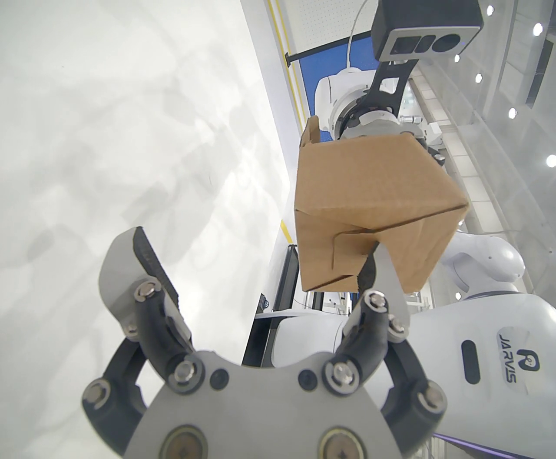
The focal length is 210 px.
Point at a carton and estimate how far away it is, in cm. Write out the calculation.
Location: (373, 187)
Edges: (294, 202), (463, 217)
Apparent size = sqrt((463 - 294)^2 + (217 - 202)^2) = 170 px
True size ≈ 7.9 cm
Depth = focal length * true size / apparent size = 210 * 7.9 / 170 = 9.8 cm
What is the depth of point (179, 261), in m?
0.267
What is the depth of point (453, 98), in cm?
436.4
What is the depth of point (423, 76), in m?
5.075
